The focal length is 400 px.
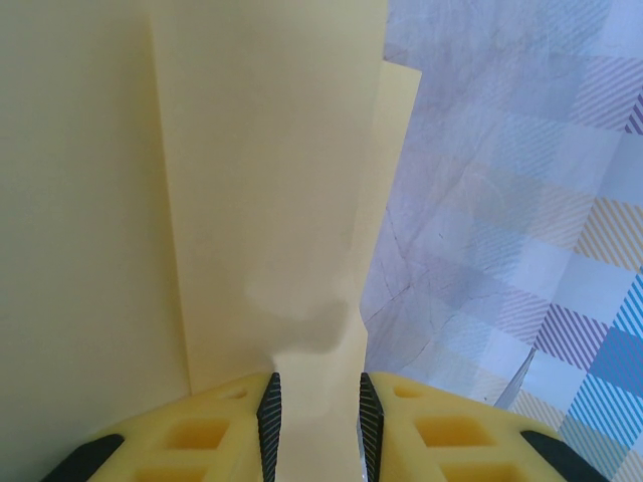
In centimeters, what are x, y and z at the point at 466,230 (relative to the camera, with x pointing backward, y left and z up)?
(-16.5, -6.3, 0.5)

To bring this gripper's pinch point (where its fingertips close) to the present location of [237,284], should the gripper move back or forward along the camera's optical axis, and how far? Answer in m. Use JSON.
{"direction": "back", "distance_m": 0.019}

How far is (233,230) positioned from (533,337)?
60.0cm

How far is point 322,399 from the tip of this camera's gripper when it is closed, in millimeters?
22

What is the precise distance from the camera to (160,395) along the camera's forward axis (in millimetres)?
71

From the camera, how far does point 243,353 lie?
0.083m

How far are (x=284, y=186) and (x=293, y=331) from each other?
0.036 metres

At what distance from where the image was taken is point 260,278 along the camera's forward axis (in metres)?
0.078

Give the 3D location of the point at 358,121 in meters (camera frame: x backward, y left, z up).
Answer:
(-0.083, -0.009, 0.026)

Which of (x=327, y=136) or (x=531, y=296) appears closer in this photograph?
(x=327, y=136)

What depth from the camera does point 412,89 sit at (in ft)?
0.314

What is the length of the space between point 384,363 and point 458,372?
13.0 centimetres

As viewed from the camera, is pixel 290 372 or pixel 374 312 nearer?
pixel 290 372

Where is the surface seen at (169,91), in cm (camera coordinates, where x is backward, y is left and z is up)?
(-5.2, 1.9, 2.0)

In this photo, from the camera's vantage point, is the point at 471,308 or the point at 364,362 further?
the point at 471,308

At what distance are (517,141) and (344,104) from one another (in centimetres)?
12.8

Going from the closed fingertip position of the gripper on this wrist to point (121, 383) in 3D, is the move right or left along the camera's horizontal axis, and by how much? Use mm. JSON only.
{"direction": "left", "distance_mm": 32}

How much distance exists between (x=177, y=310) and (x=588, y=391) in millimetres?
729

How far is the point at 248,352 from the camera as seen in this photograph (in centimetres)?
8.4

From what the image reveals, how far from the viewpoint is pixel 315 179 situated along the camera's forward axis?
0.080 metres

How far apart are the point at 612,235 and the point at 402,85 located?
59.4 cm

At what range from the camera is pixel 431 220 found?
0.134m

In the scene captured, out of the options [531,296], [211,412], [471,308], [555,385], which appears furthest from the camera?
[555,385]

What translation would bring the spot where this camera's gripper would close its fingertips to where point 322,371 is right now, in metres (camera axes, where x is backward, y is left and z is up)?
(-0.014, -0.001, 0.000)

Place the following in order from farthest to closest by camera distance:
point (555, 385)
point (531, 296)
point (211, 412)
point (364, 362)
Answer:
1. point (555, 385)
2. point (531, 296)
3. point (364, 362)
4. point (211, 412)

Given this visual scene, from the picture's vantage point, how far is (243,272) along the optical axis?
7.4 centimetres

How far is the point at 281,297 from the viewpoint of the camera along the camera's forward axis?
0.278ft
